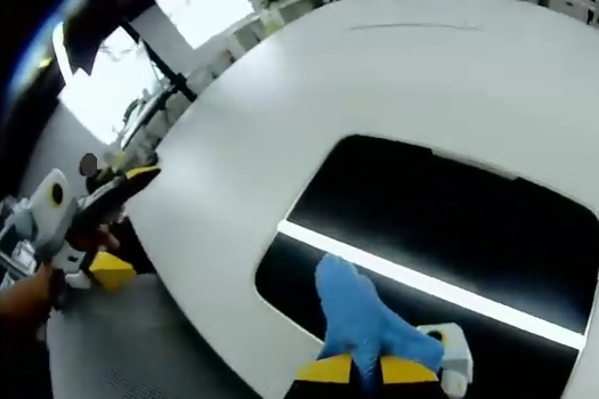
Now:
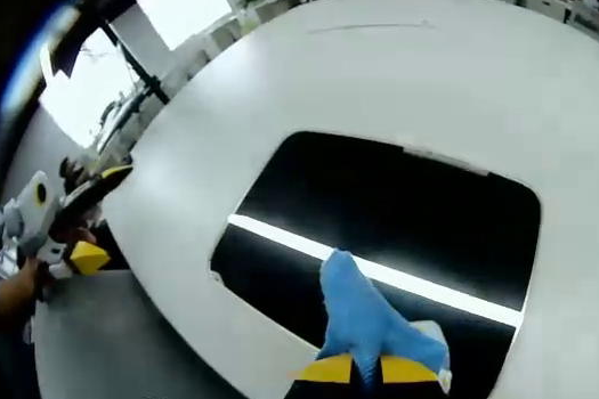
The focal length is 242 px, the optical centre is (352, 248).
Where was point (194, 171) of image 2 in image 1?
[230, 172]
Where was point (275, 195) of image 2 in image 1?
[329, 203]
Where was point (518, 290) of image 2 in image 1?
[580, 310]
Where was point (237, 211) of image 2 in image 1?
[288, 218]
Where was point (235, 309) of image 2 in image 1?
[286, 329]
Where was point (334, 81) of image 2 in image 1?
[381, 80]
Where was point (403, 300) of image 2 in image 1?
[478, 325]
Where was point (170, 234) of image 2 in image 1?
[204, 240]
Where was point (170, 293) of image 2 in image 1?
[206, 305]
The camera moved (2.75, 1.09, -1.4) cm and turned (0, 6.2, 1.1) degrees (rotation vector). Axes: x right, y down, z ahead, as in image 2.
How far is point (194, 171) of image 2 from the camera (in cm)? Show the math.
Same point in image 1: (230, 172)
Lens distortion: too large to triangulate
Depth by eye: about 25.0 cm
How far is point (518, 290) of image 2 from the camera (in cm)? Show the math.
Same point in image 1: (580, 310)
Lens distortion: too large to triangulate
Depth by eye: about 12.0 cm
